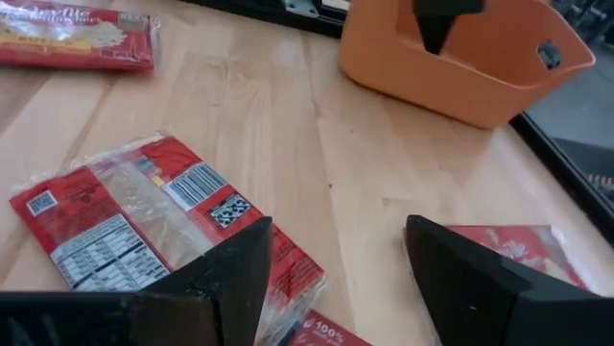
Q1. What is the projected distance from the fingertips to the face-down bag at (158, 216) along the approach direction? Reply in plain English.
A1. For the fingertips to be even with the face-down bag at (158, 216), the arm must advance 6.5 centimeters.

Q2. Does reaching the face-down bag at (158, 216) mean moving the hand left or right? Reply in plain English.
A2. The face-down bag at (158, 216) is positioned to the gripper's left.

